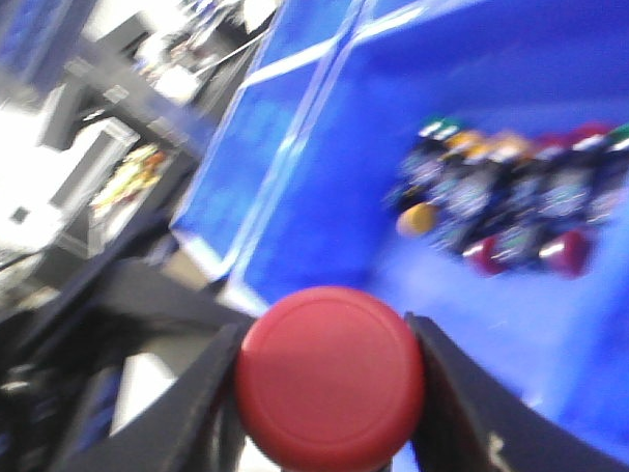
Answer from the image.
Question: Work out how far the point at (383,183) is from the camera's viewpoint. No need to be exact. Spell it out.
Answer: six hundred forty millimetres

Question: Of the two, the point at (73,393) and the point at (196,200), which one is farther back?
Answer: the point at (196,200)

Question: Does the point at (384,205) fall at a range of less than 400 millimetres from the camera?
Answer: no

